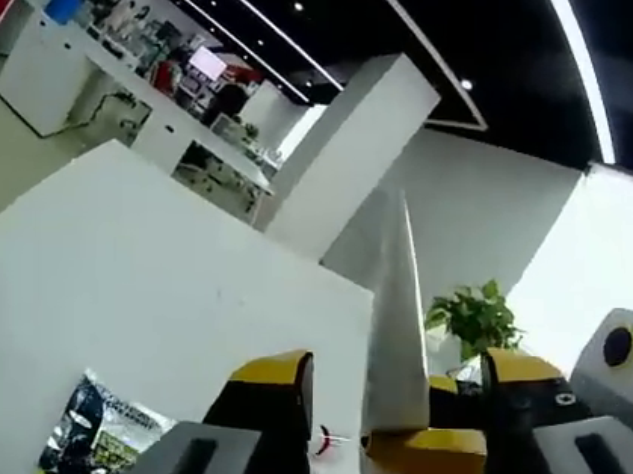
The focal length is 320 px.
Say which is more distant from the camera: the white pillar @ (348, 150) or the potted plant @ (476, 316).
A. the white pillar
B. the potted plant
=> A
Depth estimate for pixel (411, 104), please.
A. 1.32 meters
B. 2.86 meters
=> B
Give me the depth of the white table @ (123, 280).
A. 0.45 meters
B. 0.77 meters
=> A
